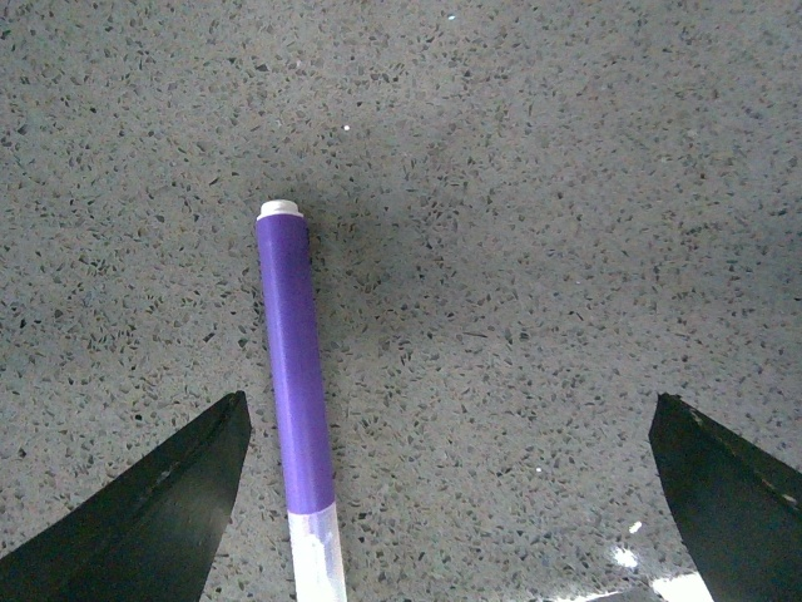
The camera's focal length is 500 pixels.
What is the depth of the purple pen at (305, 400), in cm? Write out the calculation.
Actual size ≈ 1.4 cm
Edges: (276, 404), (323, 399)
Apparent size = sqrt((323 - 276)^2 + (404 - 399)^2) = 47 px
Depth = focal length * actual size / apparent size = 500 * 1.4 / 47 = 14.9 cm
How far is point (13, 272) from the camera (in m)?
0.161
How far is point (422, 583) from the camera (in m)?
0.161
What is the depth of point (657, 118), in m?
0.180
